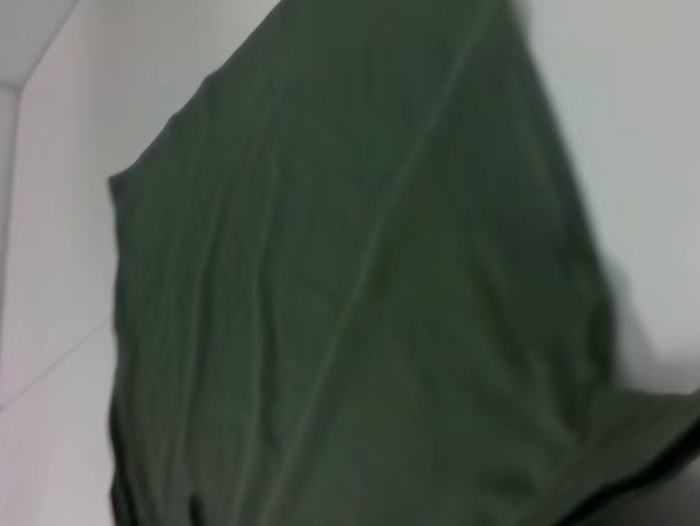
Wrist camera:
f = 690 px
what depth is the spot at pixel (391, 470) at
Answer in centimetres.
38.9 centimetres
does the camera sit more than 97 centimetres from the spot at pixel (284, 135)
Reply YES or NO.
NO
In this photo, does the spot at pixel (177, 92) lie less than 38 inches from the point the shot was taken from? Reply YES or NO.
YES
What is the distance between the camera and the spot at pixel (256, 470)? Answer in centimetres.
48.9 centimetres
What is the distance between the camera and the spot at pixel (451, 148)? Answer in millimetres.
394 millimetres
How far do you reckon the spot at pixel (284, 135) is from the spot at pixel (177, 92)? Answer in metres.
0.241 metres
